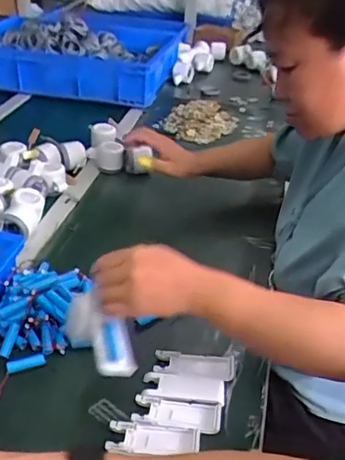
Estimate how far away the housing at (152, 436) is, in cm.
61.1
